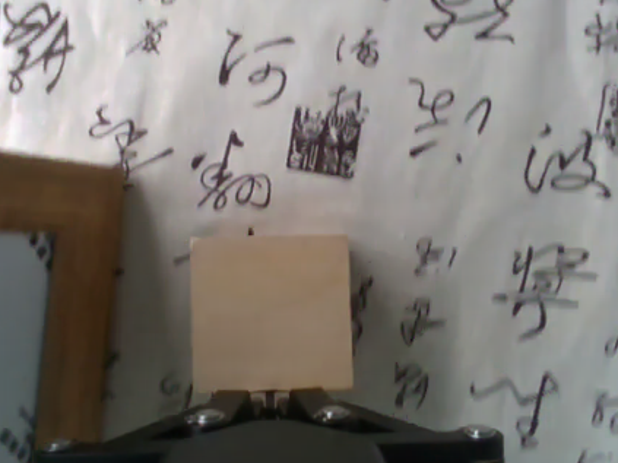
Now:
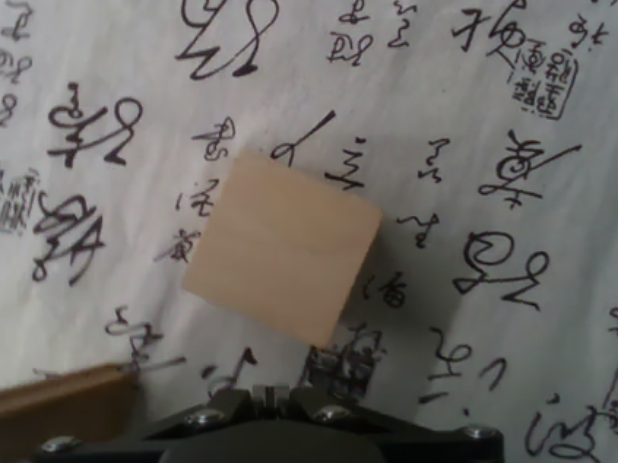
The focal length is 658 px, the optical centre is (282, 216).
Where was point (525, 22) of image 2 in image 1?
out of view
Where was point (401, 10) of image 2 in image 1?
out of view
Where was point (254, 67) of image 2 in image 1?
out of view
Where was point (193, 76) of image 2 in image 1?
out of view
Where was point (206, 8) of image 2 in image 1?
out of view
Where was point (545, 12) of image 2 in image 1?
out of view
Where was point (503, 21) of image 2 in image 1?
out of view
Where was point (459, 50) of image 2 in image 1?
out of view
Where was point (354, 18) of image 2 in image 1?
out of view
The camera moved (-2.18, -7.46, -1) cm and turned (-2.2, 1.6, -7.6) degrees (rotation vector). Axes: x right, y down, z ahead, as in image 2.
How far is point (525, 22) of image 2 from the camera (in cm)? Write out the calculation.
Match in image 1: out of view, so can't triangulate
Depth: about 30.6 cm
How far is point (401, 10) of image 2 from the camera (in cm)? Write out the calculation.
Match in image 1: out of view, so can't triangulate
Depth: about 30.5 cm
